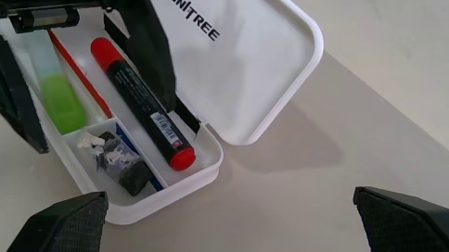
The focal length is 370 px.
Would someone who claims the green marker @ (65, 110) lies right of the image centre be mistaken?

Yes.

Numbering the items starting from the image's left edge, which gets number 1, the green marker @ (65, 110) or the red marker @ (166, 135)?

The green marker.

